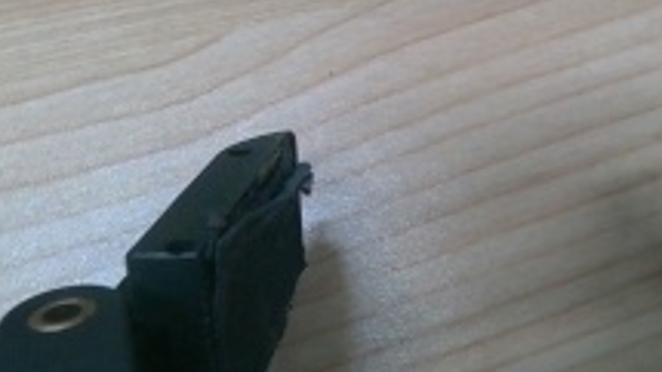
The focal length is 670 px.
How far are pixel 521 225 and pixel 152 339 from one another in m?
0.06

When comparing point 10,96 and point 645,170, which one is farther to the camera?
point 10,96

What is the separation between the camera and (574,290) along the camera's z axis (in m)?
0.10

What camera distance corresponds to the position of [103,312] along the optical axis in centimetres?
7.2

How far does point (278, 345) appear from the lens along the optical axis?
105mm

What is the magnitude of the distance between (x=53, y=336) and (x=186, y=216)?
18 mm

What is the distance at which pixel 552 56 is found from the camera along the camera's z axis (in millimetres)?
122

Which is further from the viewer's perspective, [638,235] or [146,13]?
[146,13]

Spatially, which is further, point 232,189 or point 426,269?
point 426,269

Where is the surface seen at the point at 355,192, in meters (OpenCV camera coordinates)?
(0.005, 0.001, 0.115)

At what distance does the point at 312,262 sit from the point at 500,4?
6.4 centimetres

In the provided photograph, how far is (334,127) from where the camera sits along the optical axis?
121 millimetres

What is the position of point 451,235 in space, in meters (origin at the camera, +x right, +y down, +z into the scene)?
(0.020, 0.008, 0.109)

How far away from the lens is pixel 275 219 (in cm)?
8.8

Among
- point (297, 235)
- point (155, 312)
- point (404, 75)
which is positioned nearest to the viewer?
point (155, 312)

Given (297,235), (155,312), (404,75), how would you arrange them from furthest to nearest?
(404,75)
(297,235)
(155,312)

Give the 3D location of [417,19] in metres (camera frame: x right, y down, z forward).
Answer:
(0.017, -0.033, 0.129)

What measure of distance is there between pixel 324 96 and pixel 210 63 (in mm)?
23

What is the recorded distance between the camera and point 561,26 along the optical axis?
125 millimetres

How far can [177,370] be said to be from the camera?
7.5 cm

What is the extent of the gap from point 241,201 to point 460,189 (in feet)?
0.15

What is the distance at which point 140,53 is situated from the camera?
0.13m

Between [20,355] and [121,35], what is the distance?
82 millimetres
